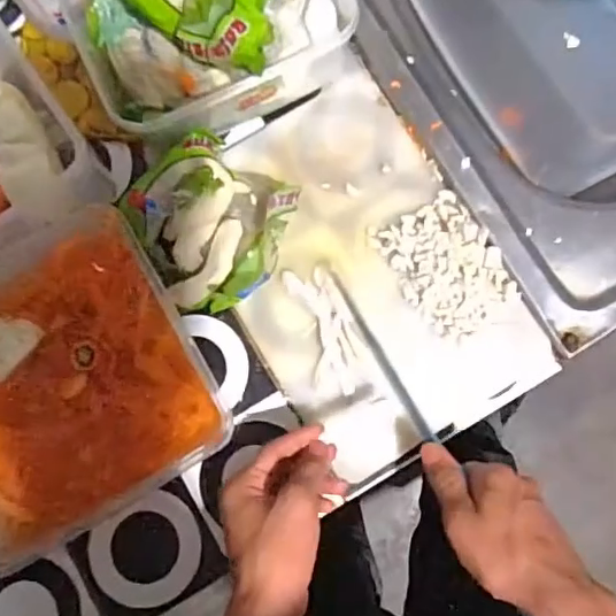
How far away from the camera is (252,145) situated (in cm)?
53.2

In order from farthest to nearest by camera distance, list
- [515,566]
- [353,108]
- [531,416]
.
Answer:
[531,416] > [353,108] > [515,566]

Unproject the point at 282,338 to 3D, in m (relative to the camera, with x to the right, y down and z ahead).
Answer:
(-0.020, 0.024, 0.516)

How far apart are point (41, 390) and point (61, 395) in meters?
0.01

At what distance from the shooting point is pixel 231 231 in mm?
511

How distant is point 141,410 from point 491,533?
258mm

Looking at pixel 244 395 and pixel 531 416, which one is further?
pixel 531 416

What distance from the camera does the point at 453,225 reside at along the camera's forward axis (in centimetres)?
51.0

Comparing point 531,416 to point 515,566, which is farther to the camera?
point 531,416

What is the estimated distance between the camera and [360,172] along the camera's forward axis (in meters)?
0.53

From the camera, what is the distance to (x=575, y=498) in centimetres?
123.6

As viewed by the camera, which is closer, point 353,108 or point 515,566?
point 515,566

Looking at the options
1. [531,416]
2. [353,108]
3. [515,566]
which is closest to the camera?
[515,566]

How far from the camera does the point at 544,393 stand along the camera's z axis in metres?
1.24

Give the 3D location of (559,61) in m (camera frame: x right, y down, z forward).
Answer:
(0.198, -0.194, 0.493)

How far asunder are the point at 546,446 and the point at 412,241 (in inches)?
34.54

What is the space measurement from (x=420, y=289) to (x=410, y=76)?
0.18 m

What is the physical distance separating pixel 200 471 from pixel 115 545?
0.08 metres

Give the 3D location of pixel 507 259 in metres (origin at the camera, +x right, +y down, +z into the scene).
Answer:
(0.159, -0.039, 0.506)

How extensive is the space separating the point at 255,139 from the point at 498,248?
0.714 feet

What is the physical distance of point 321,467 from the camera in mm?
441

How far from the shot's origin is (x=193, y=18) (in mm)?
457

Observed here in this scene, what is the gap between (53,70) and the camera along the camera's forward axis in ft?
1.78
